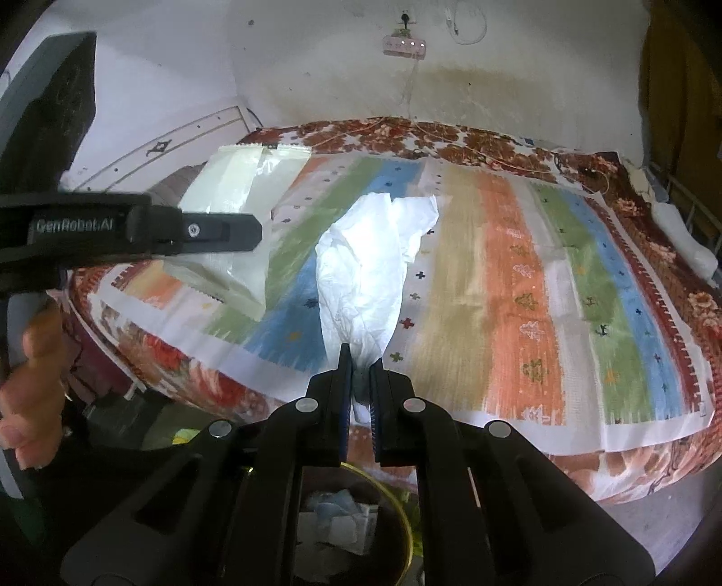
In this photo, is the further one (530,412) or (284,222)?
(284,222)

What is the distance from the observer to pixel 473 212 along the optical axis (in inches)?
23.52

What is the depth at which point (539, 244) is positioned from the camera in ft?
1.649

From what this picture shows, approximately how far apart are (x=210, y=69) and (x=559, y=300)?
1.781 meters

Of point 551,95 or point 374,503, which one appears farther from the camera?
point 551,95

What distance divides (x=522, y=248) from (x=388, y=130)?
2.916ft

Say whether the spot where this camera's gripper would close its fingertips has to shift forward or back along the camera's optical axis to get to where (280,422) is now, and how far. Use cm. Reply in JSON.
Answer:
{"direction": "back", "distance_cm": 5.9}

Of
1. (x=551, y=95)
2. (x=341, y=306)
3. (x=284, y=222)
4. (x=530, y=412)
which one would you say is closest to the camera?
(x=341, y=306)

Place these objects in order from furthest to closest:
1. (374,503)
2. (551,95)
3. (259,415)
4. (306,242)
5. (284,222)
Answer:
(551,95) > (284,222) > (306,242) > (374,503) > (259,415)

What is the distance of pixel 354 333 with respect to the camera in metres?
0.125

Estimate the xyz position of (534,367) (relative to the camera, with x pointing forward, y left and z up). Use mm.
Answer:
(307, -237, -110)

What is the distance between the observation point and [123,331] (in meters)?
0.428

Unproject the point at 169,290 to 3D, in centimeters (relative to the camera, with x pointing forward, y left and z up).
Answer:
(46.6, 38.0, -1.0)

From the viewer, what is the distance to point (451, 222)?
56.8 centimetres

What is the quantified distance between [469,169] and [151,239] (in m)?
0.949

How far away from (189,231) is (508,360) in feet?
1.205

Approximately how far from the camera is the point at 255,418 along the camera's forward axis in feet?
1.047

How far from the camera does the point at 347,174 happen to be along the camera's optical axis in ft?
2.683

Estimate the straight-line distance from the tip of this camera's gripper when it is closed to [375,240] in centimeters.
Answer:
6.6

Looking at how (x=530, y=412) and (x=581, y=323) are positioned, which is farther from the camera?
(x=581, y=323)

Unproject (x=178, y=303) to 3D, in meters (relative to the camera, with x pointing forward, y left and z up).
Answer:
(0.438, 0.334, -0.033)

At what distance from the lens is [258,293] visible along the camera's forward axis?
0.459 feet

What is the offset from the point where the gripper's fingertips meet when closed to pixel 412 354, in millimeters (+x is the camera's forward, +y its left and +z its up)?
(212, -68, -51)

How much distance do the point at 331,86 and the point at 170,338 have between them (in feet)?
4.272

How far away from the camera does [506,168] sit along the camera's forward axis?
844mm

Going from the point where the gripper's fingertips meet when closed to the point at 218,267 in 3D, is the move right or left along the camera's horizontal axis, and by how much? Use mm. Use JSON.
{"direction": "left", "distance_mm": 68}

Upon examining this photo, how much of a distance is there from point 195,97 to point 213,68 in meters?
0.233
